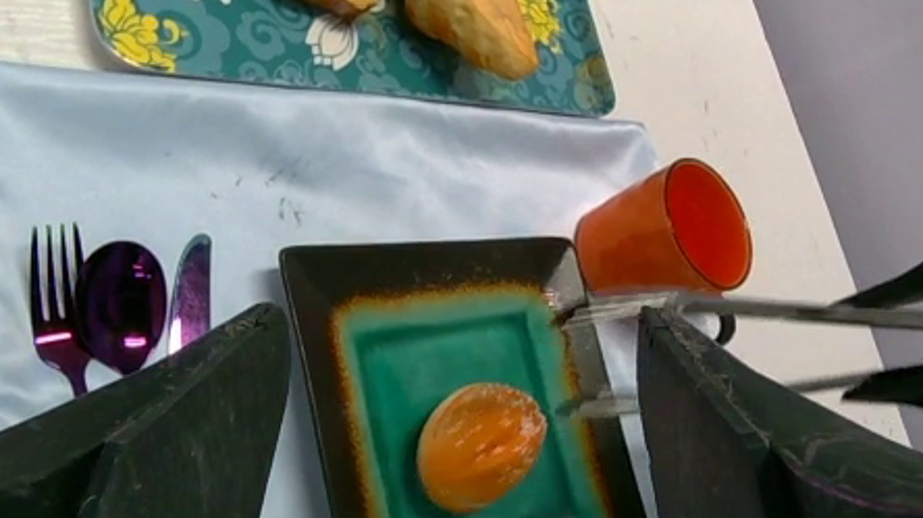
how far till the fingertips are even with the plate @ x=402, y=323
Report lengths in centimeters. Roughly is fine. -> around 16 cm
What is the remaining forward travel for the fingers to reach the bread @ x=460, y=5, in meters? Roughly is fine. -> around 0.33 m
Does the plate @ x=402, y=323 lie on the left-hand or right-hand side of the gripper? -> left
